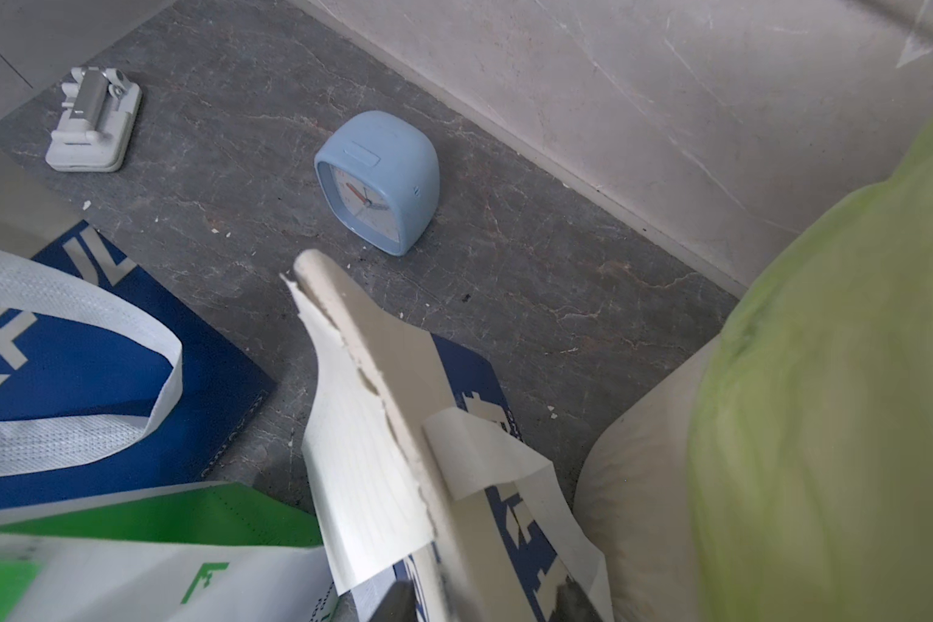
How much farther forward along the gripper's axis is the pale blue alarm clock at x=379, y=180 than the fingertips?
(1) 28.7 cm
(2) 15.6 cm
1
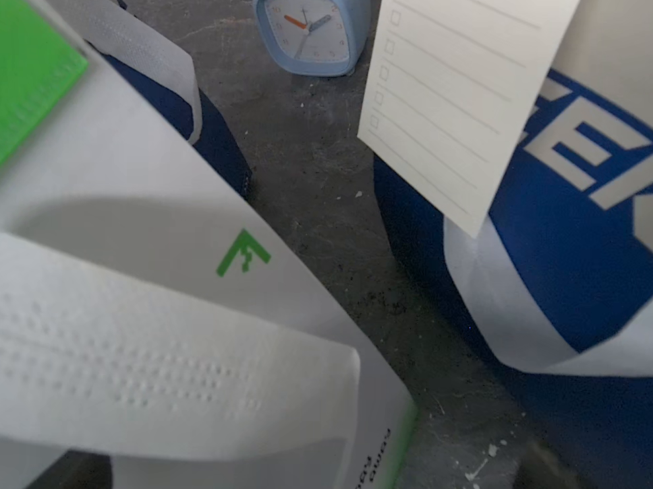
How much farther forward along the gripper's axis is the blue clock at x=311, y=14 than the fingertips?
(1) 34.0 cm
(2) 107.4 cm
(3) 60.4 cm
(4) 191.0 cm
1
